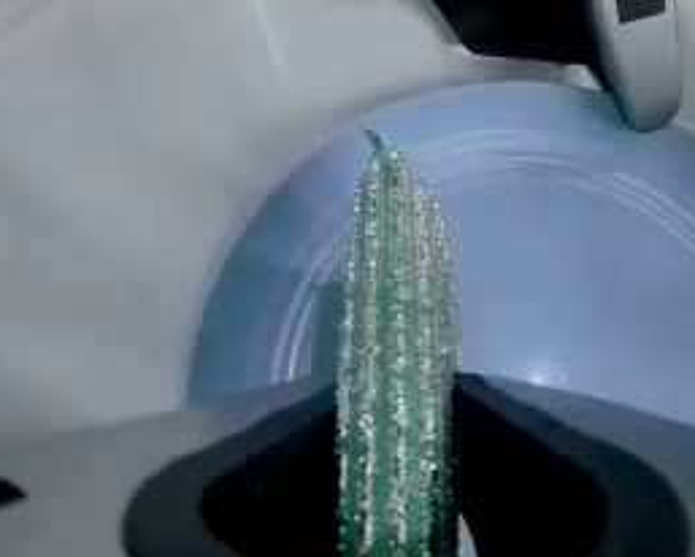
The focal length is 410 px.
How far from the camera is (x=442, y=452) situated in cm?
8.0

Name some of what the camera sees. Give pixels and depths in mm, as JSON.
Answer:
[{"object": "plate", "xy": [636, 290], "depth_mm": 148}, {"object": "scrubber", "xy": [393, 423], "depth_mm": 80}]

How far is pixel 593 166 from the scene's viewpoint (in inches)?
6.11

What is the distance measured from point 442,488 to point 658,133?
0.556 feet

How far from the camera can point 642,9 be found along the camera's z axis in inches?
3.71

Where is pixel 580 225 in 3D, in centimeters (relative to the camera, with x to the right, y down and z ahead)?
(10.1, -2.0, 15.8)

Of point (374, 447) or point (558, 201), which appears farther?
point (558, 201)

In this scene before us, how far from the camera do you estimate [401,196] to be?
3.91 inches

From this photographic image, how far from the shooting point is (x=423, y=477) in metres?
0.076

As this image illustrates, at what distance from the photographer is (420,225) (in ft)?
0.321

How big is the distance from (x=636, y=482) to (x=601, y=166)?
0.145m

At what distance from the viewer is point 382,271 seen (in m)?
0.093

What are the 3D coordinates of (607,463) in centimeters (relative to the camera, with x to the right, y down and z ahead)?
(4.3, 3.4, 6.1)

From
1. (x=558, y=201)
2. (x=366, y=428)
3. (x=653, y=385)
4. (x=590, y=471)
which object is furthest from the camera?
(x=558, y=201)

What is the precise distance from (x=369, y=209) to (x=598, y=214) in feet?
0.392

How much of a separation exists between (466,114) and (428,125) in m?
0.018

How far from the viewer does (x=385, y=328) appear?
0.087 meters

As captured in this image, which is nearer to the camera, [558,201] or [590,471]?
[590,471]
